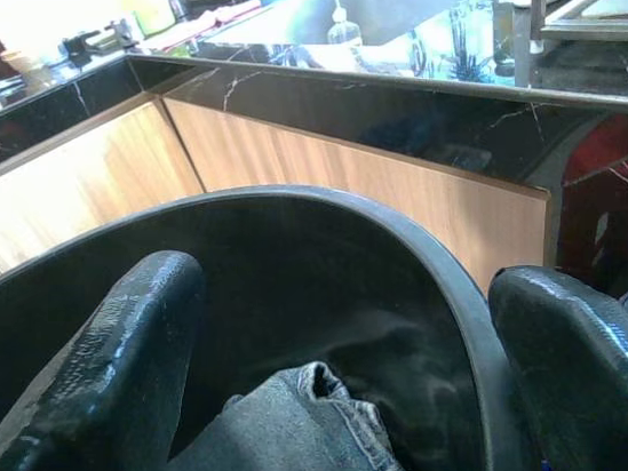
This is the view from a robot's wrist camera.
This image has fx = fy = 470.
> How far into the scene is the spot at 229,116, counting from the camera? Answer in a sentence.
Relative to the camera, the spot at 229,116 sits at a depth of 90.3 cm.
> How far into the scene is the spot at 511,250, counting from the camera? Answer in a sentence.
Relative to the camera, the spot at 511,250 sits at a depth of 51.2 cm.
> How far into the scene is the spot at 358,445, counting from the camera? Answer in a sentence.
Relative to the camera, the spot at 358,445 sits at a depth of 24.1 cm.
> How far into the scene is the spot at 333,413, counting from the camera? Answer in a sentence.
Relative to the camera, the spot at 333,413 sits at a depth of 25.1 cm.
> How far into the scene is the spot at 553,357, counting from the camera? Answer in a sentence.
Relative to the camera, the spot at 553,357 sits at a depth of 7.9 cm.
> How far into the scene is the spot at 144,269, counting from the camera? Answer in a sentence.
Relative to the camera, the spot at 144,269 sits at a depth of 8.6 cm.
